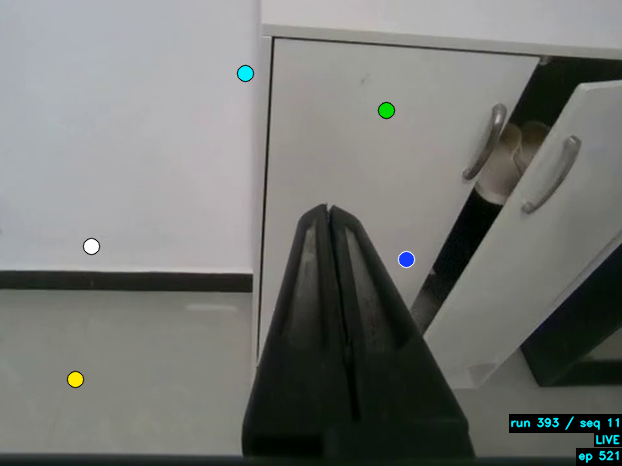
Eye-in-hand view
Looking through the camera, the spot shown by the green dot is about 45.0 cm away.
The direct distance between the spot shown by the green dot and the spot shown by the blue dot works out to 27.0 cm.
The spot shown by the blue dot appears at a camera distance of 65.0 cm.
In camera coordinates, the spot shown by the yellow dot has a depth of 95.5 cm.
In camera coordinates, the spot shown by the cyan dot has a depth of 72.0 cm.
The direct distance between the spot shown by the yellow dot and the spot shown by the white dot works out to 31.5 cm.
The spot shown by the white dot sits 100.0 cm from the camera.
